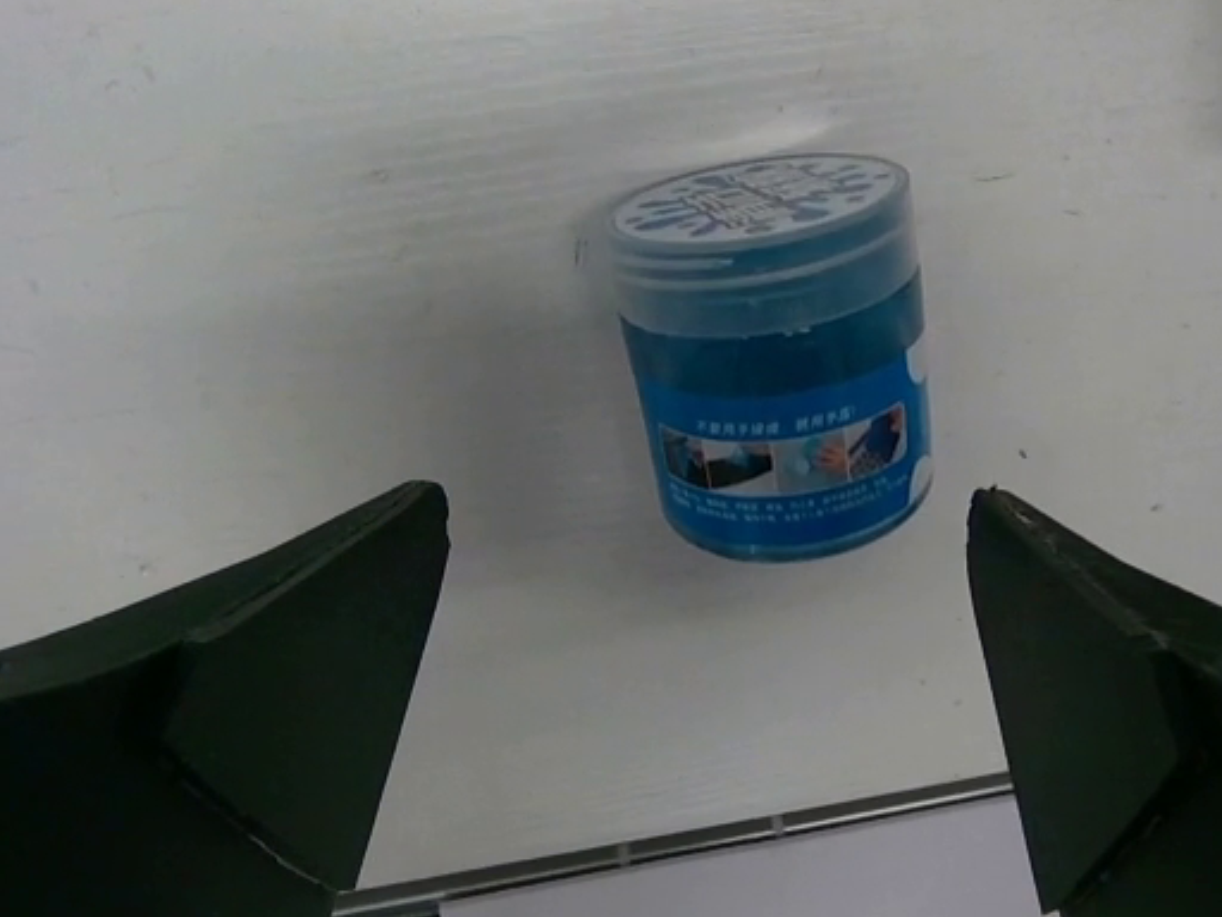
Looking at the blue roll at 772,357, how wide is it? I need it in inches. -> 2.3
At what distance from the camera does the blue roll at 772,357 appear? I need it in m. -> 0.175
